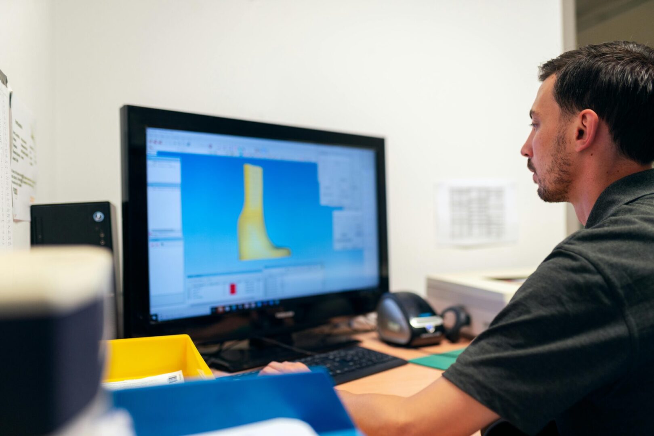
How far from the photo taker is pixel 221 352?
1021 millimetres

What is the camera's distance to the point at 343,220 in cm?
120

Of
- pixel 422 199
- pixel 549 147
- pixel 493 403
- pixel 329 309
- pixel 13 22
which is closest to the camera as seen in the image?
pixel 493 403

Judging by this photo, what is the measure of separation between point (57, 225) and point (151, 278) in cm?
19

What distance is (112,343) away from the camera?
21.7 inches

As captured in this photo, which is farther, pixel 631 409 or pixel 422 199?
pixel 422 199

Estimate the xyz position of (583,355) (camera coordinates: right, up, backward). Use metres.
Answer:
(0.31, -0.17, -0.55)

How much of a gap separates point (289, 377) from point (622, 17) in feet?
11.8

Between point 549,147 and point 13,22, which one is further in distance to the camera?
point 549,147

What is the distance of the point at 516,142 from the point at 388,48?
625mm

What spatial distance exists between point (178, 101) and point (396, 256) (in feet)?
2.69

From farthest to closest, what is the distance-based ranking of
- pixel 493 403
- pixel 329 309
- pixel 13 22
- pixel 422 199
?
pixel 422 199 > pixel 329 309 > pixel 13 22 > pixel 493 403

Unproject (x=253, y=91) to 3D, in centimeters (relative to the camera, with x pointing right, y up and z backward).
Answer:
(-21, 35, -128)

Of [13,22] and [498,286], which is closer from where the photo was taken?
[13,22]

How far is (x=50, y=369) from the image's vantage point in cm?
20

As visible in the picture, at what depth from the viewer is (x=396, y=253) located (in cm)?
151

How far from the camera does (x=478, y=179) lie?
165cm

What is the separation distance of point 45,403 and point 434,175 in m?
1.48

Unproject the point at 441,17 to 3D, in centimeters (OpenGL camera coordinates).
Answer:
(40, 70, -158)

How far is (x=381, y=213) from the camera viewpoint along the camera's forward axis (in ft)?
4.17

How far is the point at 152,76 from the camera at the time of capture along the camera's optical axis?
1.16m

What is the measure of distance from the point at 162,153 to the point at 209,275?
10.5 inches

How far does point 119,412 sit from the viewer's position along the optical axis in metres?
0.30
